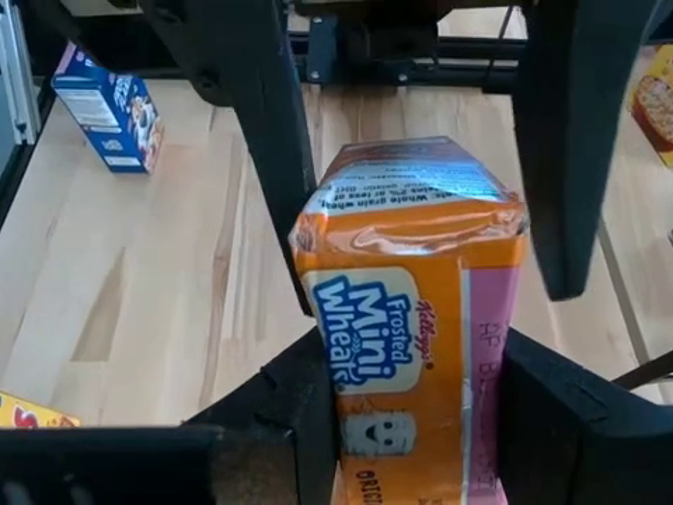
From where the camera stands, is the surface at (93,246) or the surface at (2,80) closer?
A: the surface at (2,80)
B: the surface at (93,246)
B
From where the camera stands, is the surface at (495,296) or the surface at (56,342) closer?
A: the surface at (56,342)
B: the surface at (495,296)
B
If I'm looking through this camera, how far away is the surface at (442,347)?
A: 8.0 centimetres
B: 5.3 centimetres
A
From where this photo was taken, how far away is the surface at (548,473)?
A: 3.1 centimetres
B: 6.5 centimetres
B
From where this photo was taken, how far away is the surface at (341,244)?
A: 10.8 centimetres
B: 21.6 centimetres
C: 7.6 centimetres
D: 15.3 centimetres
C
